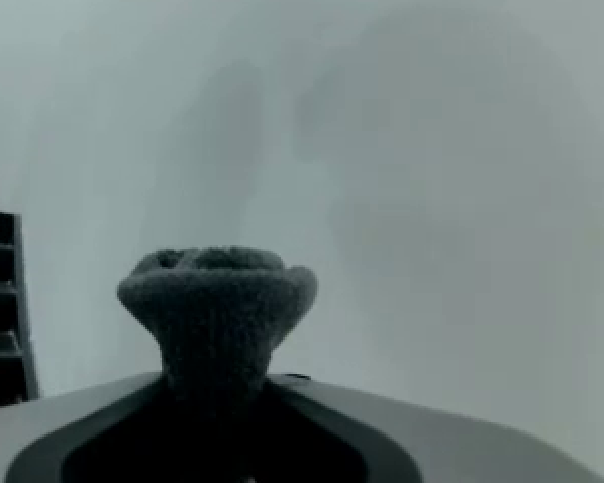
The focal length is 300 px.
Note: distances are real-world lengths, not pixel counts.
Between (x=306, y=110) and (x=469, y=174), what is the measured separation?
162 mm

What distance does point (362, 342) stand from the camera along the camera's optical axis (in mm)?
229

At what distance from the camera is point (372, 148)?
25.1cm

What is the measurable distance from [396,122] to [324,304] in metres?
0.158

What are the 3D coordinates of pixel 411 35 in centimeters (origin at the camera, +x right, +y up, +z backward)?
(10.6, 17.8, -24.3)

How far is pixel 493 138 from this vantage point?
0.204 m

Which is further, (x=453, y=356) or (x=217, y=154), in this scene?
(x=217, y=154)

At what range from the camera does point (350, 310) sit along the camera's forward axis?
0.238m

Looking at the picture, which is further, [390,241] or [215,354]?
[390,241]

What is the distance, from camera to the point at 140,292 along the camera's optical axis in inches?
3.00

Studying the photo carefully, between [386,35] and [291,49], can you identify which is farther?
[291,49]

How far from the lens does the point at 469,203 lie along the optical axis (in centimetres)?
20.8

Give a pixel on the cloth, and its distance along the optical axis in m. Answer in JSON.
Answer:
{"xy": [211, 320], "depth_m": 0.075}

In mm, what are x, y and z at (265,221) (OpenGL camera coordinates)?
(-35, 20, -295)

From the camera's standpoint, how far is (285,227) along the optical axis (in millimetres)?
282

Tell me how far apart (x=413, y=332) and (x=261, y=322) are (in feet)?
0.540

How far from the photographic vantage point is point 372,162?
24.9 cm

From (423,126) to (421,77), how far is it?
0.044m
